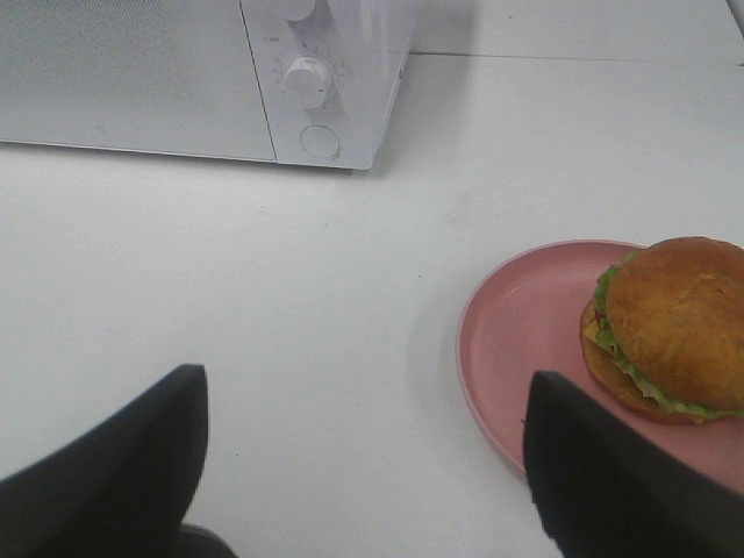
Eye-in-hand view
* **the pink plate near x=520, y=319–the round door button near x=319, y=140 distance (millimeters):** 236
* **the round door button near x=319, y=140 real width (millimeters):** 34
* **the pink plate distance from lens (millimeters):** 420
